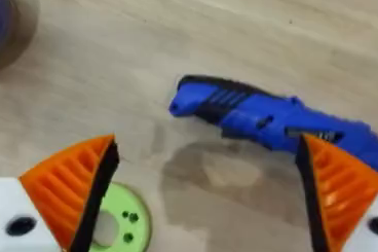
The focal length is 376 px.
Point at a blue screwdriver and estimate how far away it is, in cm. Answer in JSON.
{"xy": [273, 118], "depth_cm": 31.3}
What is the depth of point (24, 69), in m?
0.41
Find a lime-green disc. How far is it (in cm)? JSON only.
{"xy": [113, 229], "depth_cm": 37.0}
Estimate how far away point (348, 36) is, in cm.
38.3
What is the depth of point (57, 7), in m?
0.42
